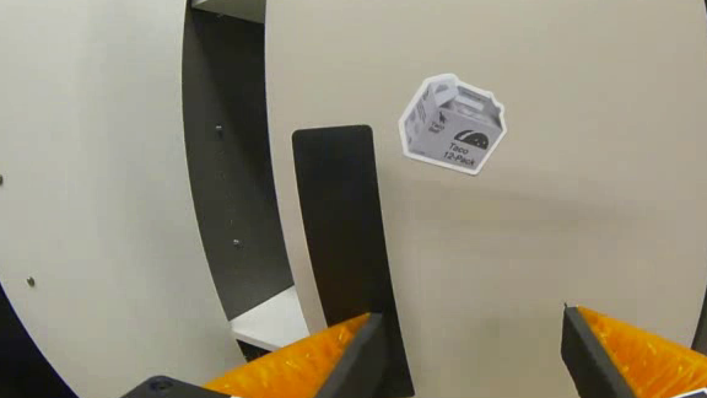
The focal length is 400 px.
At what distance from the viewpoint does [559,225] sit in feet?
0.694

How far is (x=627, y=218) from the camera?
0.632 ft

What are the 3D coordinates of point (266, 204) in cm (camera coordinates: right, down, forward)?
(-12.4, 1.1, 55.3)

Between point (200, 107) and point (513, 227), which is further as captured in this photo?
point (200, 107)

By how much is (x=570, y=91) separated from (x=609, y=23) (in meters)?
0.054

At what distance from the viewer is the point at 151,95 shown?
0.358 m

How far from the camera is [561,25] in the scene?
0.589ft

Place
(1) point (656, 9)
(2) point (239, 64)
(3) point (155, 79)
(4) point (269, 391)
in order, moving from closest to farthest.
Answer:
(4) point (269, 391) < (1) point (656, 9) < (3) point (155, 79) < (2) point (239, 64)

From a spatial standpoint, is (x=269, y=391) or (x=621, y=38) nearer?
(x=269, y=391)

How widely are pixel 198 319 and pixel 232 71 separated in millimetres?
341

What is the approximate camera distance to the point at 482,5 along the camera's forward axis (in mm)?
194

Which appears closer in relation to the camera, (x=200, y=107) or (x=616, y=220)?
(x=616, y=220)

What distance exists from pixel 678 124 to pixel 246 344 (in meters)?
0.535

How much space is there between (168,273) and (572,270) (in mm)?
379

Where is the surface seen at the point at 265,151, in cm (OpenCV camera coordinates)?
(-12.6, -7.1, 54.7)

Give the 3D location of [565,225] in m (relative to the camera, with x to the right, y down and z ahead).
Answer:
(0.124, 0.021, 0.210)

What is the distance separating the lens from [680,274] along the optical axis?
18.5 cm

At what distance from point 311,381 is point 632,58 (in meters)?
0.236

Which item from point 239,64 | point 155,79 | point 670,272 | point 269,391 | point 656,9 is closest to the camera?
point 269,391

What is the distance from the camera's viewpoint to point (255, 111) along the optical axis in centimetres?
52.2

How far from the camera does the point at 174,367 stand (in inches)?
14.73

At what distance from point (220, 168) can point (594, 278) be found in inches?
16.44

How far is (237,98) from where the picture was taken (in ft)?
1.596
